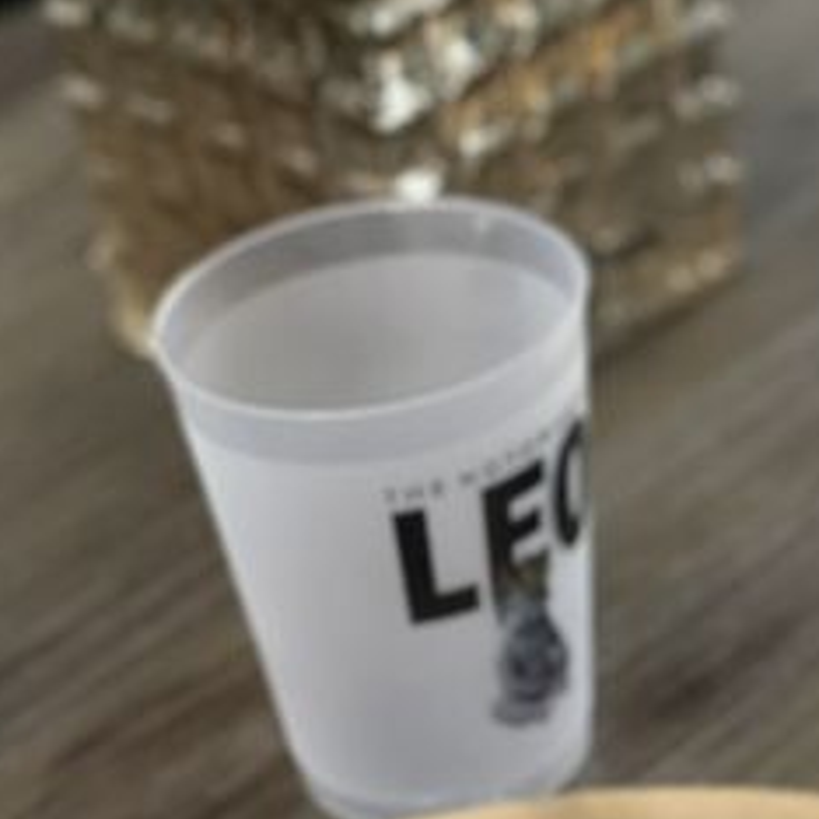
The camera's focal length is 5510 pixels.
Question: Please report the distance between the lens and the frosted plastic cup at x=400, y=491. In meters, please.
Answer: 1.156 m

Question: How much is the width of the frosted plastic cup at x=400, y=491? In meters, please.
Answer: 0.080 m

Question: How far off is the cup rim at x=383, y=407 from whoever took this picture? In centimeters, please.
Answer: 114.9 cm

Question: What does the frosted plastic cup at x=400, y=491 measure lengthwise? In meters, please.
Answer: 0.131 m

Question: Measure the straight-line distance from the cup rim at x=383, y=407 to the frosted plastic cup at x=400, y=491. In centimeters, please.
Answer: 1.9 cm

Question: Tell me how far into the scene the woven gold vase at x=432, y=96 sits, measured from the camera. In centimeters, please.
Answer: 130.6 cm

